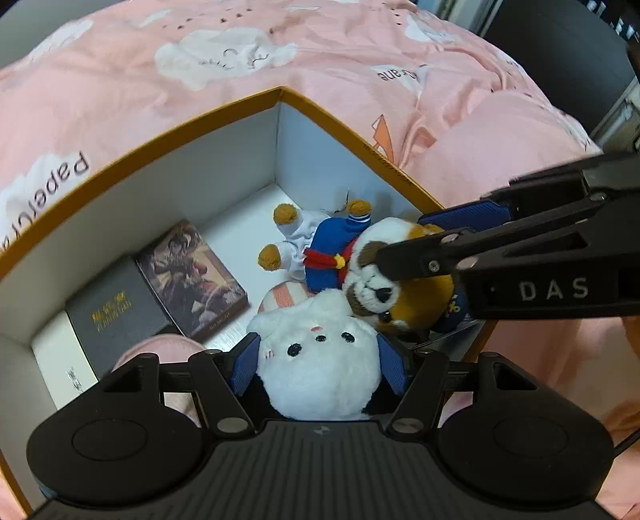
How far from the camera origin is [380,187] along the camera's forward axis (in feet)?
0.57

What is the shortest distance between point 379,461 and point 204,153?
207 millimetres

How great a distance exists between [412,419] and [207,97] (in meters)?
0.32

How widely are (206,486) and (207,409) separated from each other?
2.5cm

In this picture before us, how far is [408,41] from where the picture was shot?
0.45 meters

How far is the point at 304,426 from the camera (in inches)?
2.39

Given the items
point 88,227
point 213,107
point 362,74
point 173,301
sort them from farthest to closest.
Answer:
point 362,74 → point 213,107 → point 173,301 → point 88,227

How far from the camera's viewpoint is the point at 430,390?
0.236ft

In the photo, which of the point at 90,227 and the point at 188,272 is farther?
the point at 188,272

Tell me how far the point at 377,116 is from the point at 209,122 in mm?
178

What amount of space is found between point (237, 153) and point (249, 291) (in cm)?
10.8

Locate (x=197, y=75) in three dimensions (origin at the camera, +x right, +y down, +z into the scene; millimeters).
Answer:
(-154, -234, 288)

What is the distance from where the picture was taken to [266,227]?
0.825ft

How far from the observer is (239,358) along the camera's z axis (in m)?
0.10

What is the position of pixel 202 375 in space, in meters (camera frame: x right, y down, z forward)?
(-0.036, 0.033, 0.079)

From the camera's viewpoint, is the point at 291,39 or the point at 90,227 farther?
the point at 291,39

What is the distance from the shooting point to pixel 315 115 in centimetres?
18.4

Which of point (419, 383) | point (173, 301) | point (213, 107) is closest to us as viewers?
point (419, 383)

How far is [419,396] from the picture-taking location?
0.230 feet

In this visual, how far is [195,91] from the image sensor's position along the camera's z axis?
26.1cm

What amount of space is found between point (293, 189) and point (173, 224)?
0.10 meters

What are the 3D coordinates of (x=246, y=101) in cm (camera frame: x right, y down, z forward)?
(-5.3, -11.5, 18.0)
